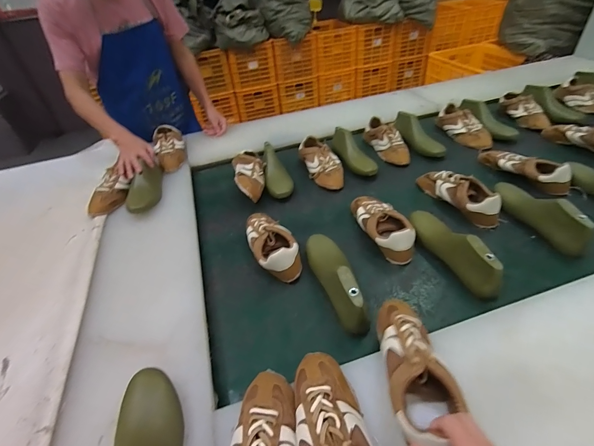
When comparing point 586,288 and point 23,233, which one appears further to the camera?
point 23,233

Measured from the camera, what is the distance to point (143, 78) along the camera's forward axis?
110.8cm

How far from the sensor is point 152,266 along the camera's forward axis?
0.72 metres

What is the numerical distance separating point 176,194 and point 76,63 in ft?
1.79

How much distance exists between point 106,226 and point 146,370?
1.600 ft

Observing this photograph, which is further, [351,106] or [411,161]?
[351,106]

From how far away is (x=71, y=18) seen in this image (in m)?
0.95

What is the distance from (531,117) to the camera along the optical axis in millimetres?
1155

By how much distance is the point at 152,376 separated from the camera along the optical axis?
19.76 inches

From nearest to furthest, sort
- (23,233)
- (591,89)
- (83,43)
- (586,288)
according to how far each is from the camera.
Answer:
(586,288), (23,233), (83,43), (591,89)

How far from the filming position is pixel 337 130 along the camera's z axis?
1126 millimetres

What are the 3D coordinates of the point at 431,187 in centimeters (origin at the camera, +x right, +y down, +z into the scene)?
(38.5, -10.3, 89.8)

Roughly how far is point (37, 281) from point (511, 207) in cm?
114.1

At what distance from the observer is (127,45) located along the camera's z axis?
103.5cm

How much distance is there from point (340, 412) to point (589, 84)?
162.1 centimetres

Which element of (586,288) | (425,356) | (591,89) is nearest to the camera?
(425,356)

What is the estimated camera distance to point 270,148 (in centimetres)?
104.4

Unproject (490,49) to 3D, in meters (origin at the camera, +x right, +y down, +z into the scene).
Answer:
(1.284, -1.148, 2.075)

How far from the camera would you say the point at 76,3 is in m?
0.95

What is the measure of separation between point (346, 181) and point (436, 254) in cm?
39.5

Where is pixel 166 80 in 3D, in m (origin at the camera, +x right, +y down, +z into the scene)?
(-0.490, -0.532, 1.174)

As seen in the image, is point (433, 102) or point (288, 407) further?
point (433, 102)

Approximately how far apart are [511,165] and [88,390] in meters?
1.13
